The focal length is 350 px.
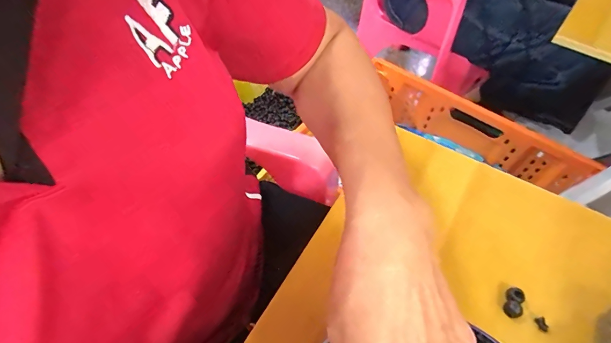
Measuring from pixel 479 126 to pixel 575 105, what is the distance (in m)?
0.196

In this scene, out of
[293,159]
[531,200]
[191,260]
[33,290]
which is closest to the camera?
[33,290]

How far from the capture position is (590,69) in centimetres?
67.4

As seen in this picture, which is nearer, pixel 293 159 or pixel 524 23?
pixel 293 159

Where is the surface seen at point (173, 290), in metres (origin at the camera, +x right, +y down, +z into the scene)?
(-0.103, 0.093, 0.271)

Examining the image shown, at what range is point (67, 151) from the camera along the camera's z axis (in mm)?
162

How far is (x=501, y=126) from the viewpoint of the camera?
0.786m

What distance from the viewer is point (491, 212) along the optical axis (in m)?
0.368

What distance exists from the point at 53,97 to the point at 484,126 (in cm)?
85.1

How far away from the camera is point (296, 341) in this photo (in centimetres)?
31.4

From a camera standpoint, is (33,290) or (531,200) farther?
(531,200)

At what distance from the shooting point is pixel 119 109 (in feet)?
0.591

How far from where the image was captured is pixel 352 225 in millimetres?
203

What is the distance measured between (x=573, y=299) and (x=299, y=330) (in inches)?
10.02

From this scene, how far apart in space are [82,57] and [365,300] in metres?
0.186

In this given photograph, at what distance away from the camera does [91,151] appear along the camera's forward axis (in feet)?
0.560

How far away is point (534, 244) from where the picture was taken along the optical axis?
34.8 centimetres

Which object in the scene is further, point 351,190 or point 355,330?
point 351,190

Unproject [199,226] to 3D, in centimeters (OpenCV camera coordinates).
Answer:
(-7.6, 3.9, 24.9)

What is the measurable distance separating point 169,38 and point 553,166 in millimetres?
835

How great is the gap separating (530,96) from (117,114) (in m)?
0.929

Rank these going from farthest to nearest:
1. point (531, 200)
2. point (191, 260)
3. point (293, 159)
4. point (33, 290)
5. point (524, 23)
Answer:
point (524, 23) > point (293, 159) > point (531, 200) > point (191, 260) > point (33, 290)

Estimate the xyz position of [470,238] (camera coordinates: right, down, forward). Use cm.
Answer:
(17.2, 7.0, 36.1)
